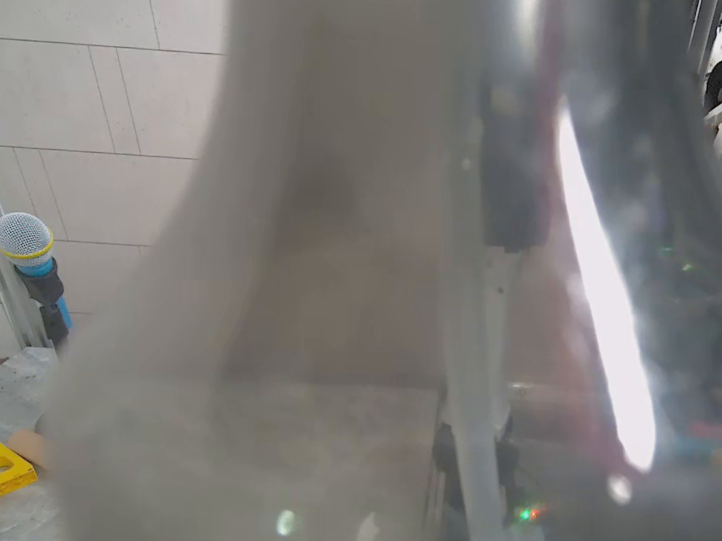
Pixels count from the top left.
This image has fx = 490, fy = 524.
### How far is the spot at (87, 156) to the microphone at pixel (22, 245)? Report lengths in cm.
22.8 cm

### Straight-line distance, the spot at (132, 30) to the spot at (95, 68)? Report lengths in cm.
7.4 cm

### Find how much deeper the spot at (95, 270) is than the microphone at pixel (22, 245) in this image. Report lengths in cm.
25.3 cm

### Work out how far the spot at (148, 129) is from the camera's viewpoint. Report lengths in cm.
79.4 cm

### Hey, which is nearer the camera, the spot at (95, 68) or the spot at (33, 263)?
The spot at (33, 263)

### Estimate the distance from the camera to the spot at (87, 156). Report lengths in cm.
82.8 cm

### Judging from the image, how far is the spot at (147, 111) from the spot at (148, 129)? Report lengths in cm.
2.4 cm

